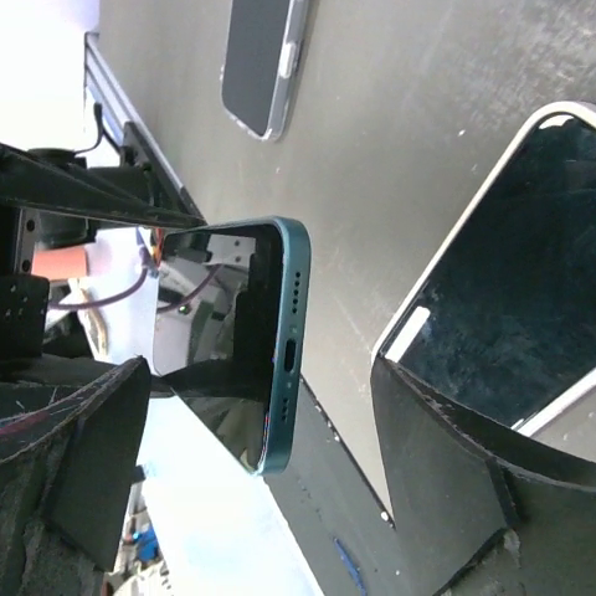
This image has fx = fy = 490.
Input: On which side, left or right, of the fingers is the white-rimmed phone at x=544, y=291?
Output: right
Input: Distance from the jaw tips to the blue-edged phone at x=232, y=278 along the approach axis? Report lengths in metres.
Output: around 0.027 metres
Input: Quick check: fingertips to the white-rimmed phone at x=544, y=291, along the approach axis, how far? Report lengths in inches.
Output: around 1.2 inches
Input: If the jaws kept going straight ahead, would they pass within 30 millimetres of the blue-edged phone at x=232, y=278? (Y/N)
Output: Y
